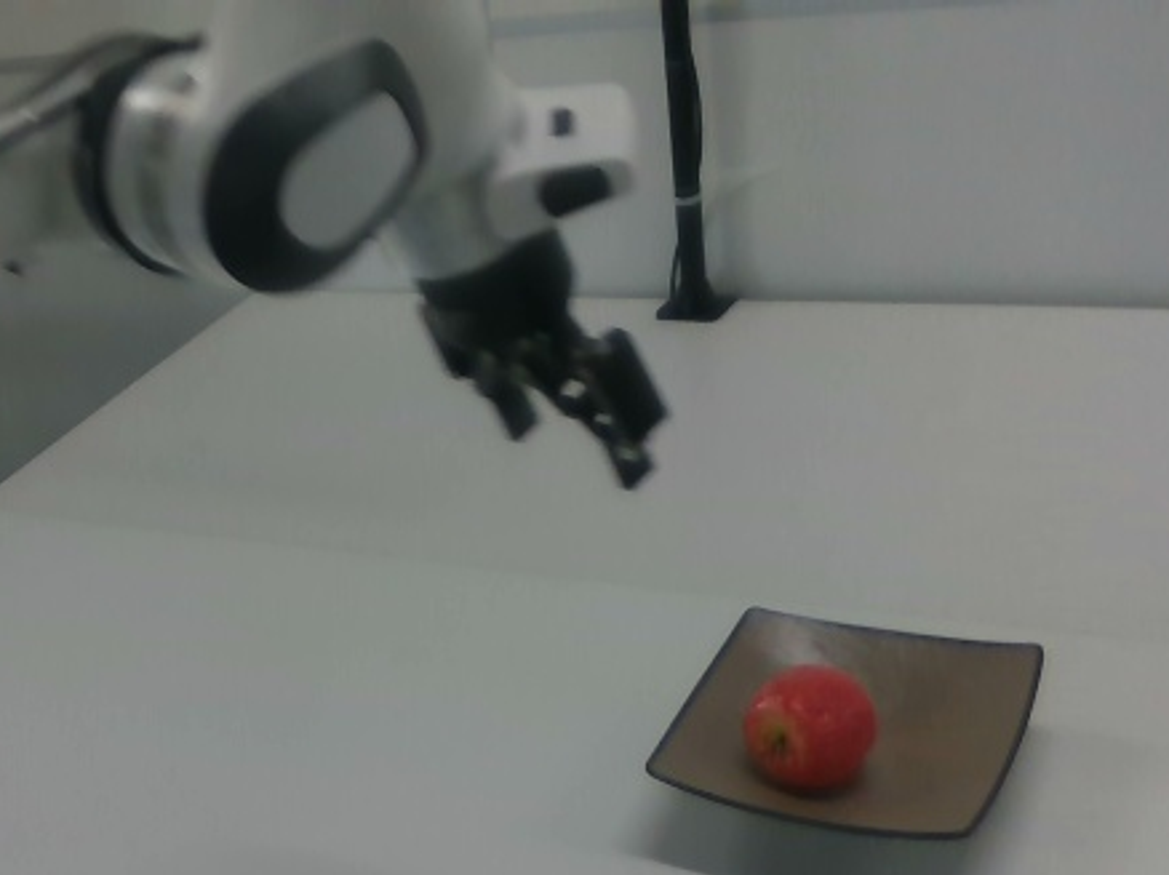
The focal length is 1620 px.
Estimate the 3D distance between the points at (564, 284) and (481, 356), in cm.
6.7
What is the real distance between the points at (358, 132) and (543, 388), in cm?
20.9
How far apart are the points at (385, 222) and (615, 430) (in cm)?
16.1
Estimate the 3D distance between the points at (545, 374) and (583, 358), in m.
0.04
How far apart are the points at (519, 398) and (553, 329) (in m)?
0.12
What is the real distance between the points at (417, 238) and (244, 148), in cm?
12.9
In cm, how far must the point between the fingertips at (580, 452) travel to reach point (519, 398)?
4.9
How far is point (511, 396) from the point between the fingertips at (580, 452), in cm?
5.1
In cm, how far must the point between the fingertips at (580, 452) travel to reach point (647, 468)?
5.6
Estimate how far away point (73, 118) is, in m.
0.70
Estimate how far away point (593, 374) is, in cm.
78.3
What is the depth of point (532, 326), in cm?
79.1
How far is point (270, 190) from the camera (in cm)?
64.4
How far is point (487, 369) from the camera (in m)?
0.86
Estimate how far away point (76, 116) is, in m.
0.70
